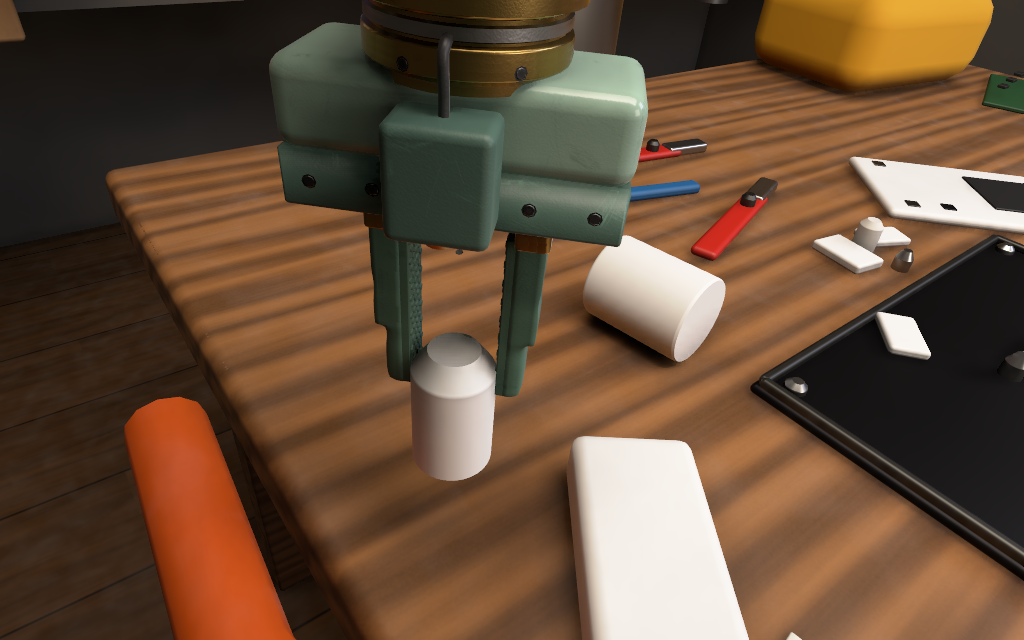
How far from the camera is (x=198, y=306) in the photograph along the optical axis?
1.601 feet

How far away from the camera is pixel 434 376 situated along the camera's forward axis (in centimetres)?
25.1

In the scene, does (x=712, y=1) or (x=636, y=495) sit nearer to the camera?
(x=636, y=495)

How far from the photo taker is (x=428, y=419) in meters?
0.260

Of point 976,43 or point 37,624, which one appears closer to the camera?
point 37,624

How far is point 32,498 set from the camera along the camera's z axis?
3.828ft

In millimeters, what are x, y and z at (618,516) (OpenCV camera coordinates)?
(53, 98, 319)

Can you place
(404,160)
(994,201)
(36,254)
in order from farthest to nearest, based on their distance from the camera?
1. (36,254)
2. (994,201)
3. (404,160)

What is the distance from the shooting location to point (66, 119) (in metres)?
1.754

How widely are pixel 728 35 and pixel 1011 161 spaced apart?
8.175 ft

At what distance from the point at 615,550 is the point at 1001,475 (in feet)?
0.894

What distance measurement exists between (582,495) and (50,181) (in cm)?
205.5

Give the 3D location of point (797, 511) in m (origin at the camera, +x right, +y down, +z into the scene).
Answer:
(0.167, 0.112, 0.373)

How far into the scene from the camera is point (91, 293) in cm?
167.3

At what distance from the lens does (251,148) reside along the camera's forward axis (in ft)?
2.402

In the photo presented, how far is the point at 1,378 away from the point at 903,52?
74.55 inches

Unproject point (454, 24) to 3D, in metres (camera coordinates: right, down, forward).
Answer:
(-0.015, -0.076, 0.163)

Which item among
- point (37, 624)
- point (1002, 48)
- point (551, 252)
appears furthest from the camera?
point (1002, 48)

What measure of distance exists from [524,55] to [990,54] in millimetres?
2864

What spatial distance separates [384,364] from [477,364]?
0.211 meters

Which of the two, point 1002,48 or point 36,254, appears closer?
point 36,254

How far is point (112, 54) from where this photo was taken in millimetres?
1742

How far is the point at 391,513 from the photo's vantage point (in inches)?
13.84
